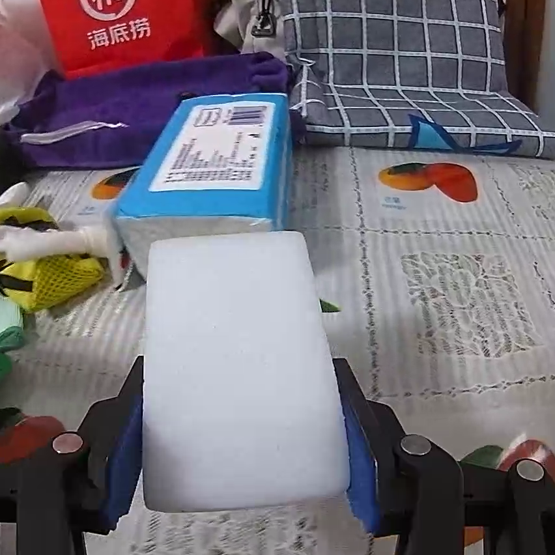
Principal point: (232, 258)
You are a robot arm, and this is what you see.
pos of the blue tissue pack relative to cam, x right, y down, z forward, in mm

(-14, -55, 228)

